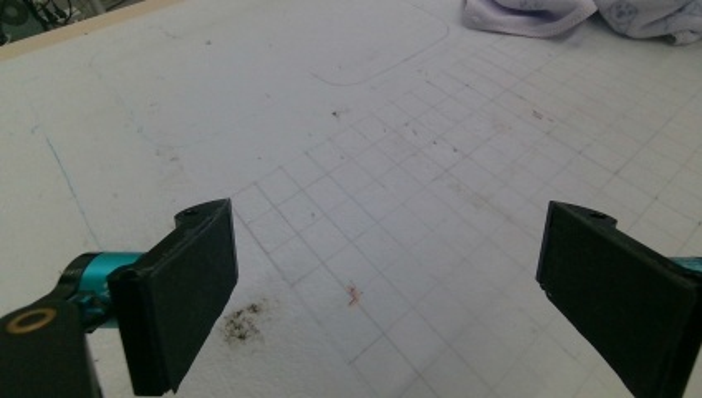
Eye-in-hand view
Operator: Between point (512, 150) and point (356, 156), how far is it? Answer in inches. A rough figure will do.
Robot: 4 in.
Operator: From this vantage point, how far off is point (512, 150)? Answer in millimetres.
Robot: 238 mm.
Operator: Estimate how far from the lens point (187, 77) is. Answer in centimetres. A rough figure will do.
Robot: 29 cm.
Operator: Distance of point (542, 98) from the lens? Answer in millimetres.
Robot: 270 mm.
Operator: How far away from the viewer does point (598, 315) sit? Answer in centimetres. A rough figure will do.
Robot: 8 cm.
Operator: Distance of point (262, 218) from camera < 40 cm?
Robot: Yes.
